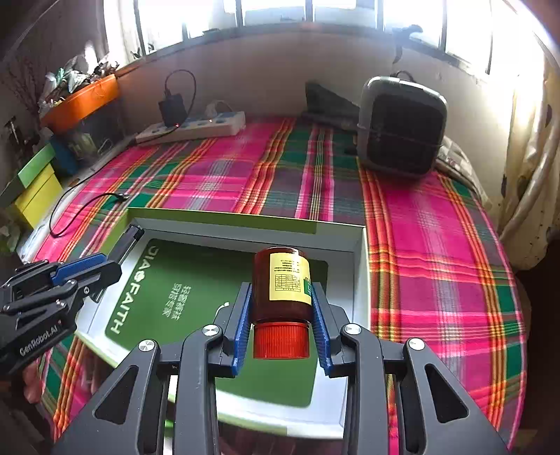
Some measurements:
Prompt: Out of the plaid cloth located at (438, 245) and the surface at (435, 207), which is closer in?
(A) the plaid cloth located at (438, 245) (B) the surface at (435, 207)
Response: (A)

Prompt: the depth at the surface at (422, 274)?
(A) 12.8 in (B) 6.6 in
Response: (B)

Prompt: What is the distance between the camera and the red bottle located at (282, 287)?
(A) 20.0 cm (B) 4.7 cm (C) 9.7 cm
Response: (C)

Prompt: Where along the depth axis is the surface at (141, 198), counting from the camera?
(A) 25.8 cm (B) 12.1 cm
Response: (A)

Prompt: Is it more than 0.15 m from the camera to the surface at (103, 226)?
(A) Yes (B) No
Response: (A)

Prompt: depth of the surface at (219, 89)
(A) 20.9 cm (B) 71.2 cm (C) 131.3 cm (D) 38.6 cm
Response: (D)

